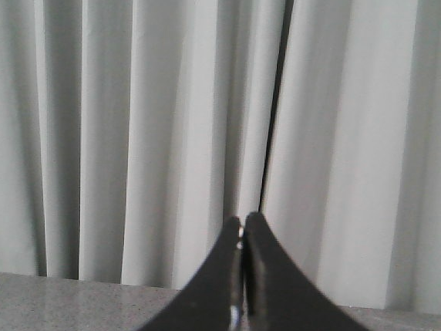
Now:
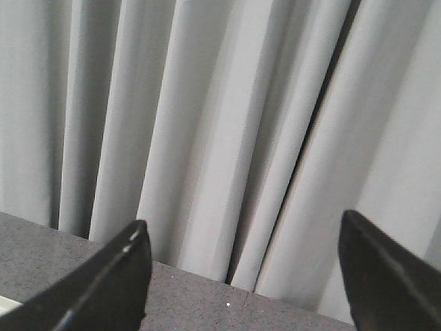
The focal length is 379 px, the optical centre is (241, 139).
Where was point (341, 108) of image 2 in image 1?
[294, 104]
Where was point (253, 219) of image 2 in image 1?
hidden
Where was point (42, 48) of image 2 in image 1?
[12, 101]
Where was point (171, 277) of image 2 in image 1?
[167, 297]
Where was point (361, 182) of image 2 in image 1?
[327, 169]
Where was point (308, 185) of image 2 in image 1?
[279, 179]
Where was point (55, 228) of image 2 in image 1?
[44, 275]
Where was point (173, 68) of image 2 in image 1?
[138, 95]
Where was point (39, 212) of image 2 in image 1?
[26, 263]
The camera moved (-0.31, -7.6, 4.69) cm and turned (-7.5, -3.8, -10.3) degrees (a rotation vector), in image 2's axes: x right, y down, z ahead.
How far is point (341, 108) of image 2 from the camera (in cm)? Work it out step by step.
In image 1: (294, 104)
Lens distortion: small
Without the rotation = (294, 104) rotated by (7.5, 3.8, 10.3) degrees = (331, 65)
Shift in y = 65 − 108 = -43 px
Pixels from centre = 65 − 139 = -74 px
Depth = (focal length × move down − pixels from centre × move ahead) / shift = (379 × (-7.6) − (-74) × 4.69) / (-43) = (-2880.4 − (-347.06)) / (-43) = -2533.34 / (-43) = 58.9 cm
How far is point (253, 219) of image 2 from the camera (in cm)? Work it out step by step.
In image 1: hidden, so can't triangulate
Depth ≈ 65.4 cm
